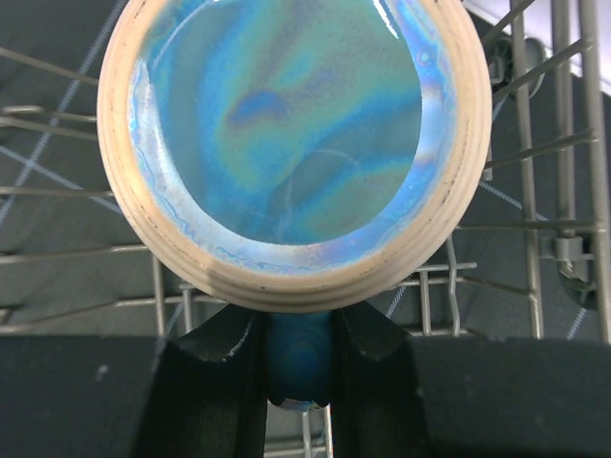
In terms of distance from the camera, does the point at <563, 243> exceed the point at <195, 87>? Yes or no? Yes.
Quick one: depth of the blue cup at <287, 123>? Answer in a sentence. Looking through the camera, the blue cup at <287, 123> is about 8.1cm away.
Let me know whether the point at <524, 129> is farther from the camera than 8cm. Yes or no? Yes.
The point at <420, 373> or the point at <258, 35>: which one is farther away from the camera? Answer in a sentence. Comparing the point at <258, 35> and the point at <420, 373>, the more distant object is the point at <258, 35>.
